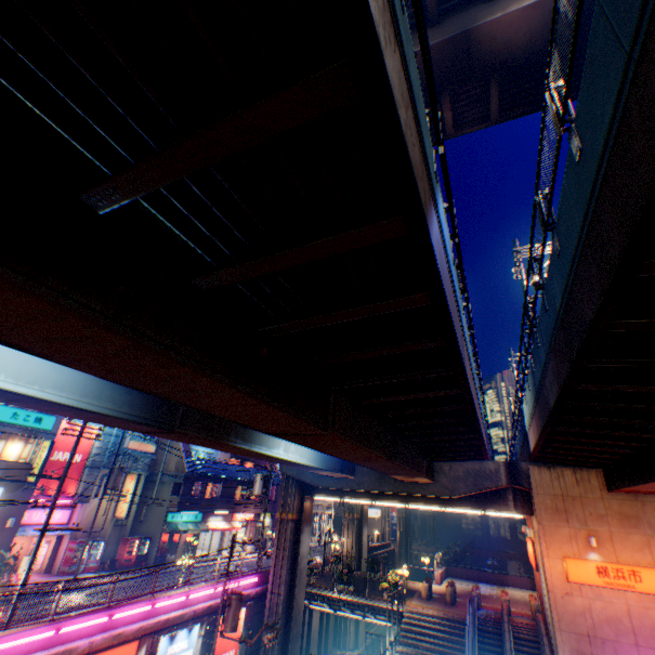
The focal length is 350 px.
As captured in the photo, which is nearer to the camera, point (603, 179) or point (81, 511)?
point (603, 179)

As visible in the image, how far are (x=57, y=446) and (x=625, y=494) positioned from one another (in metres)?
35.9

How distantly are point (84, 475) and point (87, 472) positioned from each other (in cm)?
26

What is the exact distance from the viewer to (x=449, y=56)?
14.3 meters

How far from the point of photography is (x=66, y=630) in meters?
14.3

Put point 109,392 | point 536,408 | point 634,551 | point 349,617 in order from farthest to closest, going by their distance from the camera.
point 349,617, point 634,551, point 536,408, point 109,392

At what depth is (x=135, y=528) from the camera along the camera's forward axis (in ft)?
104

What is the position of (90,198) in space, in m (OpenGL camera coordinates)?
(-2.62, 1.43, -3.85)

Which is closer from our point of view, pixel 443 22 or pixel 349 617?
pixel 443 22

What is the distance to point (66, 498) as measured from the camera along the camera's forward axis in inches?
1031

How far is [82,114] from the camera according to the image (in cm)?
328

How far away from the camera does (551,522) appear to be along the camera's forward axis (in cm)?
1875

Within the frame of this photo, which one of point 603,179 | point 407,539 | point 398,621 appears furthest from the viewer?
point 407,539

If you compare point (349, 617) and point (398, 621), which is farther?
point (349, 617)

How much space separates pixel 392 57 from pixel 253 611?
30.8m

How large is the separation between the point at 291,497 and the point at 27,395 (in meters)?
21.9

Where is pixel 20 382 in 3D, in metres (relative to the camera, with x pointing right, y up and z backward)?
(-6.72, -1.21, -7.64)

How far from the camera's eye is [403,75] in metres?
3.63

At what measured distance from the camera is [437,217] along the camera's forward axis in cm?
568

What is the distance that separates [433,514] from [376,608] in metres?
57.5

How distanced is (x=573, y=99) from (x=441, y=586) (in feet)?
120

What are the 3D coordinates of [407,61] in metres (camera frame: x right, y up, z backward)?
(0.89, 2.96, -3.83)

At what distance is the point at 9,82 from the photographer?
3050 mm
